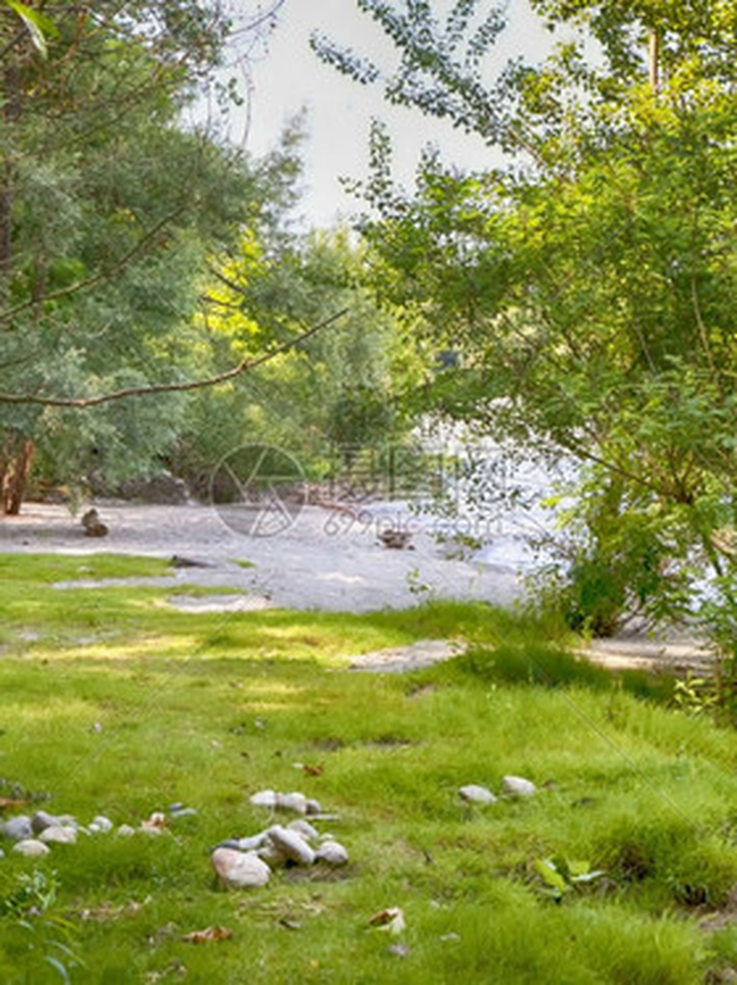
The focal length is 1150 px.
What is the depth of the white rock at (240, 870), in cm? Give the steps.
Edges: (211, 865), (271, 871)
Actual size ≈ 26.6 cm
Apparent size = sqrt((271 - 211)^2 + (871 - 865)^2) = 60 px
Distance = focal length * actual size / apparent size = 1150 * 26.6 / 60 = 509.8 cm
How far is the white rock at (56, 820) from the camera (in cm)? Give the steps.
Edges: (32, 829), (74, 819)
Actual size ≈ 20.7 cm
Apparent size = sqrt((74 - 32)^2 + (829 - 819)^2) = 43 px
Distance = focal length * actual size / apparent size = 1150 * 20.7 / 43 = 553.6 cm
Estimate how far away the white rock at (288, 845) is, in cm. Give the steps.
Edges: (271, 826), (311, 865)
Actual size ≈ 26.2 cm
Apparent size = sqrt((311 - 271)^2 + (865 - 826)^2) = 56 px
Distance = focal length * actual size / apparent size = 1150 * 26.2 / 56 = 538.0 cm
